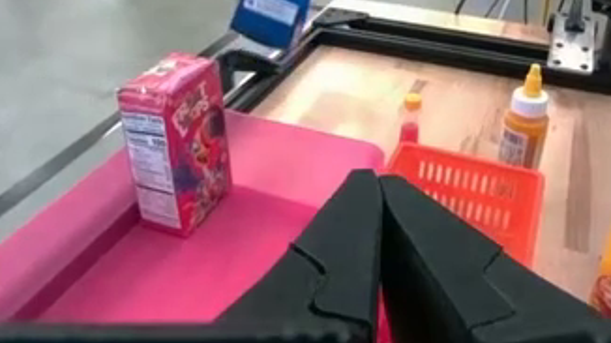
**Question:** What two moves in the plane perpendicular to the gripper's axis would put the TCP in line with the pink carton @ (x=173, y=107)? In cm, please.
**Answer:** 11.3 cm to the left, then 9.6 cm down

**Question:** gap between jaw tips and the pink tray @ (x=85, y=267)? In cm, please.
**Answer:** 37.8 cm

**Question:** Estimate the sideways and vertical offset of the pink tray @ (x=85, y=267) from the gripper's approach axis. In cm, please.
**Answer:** 17.8 cm to the left, then 20.6 cm down

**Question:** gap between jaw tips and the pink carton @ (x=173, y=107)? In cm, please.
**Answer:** 32.5 cm

